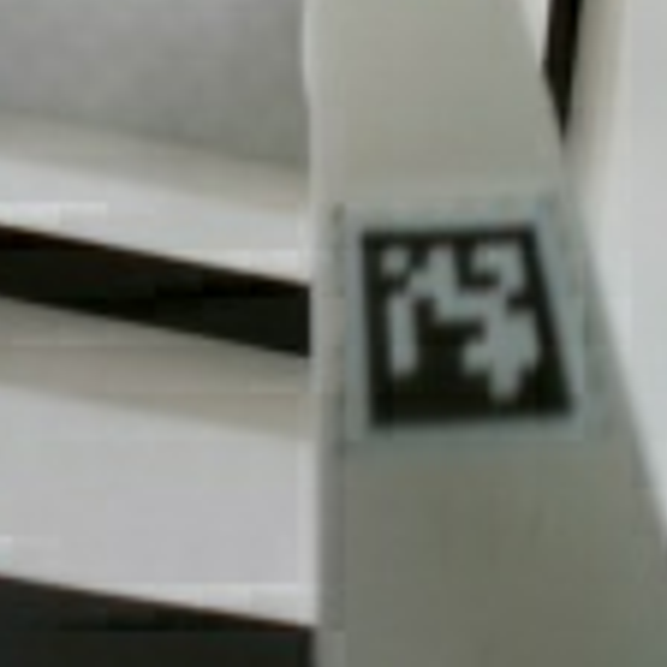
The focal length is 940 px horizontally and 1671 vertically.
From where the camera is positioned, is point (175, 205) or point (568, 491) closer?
point (568, 491)

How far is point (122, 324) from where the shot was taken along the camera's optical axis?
0.193 metres

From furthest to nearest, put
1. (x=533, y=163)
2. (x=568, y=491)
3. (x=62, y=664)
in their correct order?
1. (x=62, y=664)
2. (x=533, y=163)
3. (x=568, y=491)

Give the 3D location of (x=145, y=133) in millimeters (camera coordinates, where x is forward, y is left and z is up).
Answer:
(189, 37, 22)

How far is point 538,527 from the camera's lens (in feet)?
0.239

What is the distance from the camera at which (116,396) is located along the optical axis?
0.560 feet

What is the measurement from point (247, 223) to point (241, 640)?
2.49 inches

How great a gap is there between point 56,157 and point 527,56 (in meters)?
0.099

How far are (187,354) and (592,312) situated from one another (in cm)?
10.8

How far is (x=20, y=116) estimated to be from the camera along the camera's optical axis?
187 mm

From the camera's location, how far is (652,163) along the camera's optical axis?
6.32 inches

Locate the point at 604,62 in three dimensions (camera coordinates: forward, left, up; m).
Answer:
(0.159, -0.047, 0.026)

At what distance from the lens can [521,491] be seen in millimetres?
74

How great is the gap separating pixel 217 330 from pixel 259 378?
0.061ft

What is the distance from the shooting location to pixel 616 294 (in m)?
0.164

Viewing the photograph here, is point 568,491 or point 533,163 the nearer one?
point 568,491

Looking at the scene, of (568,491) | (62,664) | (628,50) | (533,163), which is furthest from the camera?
(62,664)

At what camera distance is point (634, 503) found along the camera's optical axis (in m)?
0.074

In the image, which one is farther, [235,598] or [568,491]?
[235,598]

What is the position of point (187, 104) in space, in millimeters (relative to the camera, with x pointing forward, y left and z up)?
(188, 29, 26)

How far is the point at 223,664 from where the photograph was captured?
20.7 cm
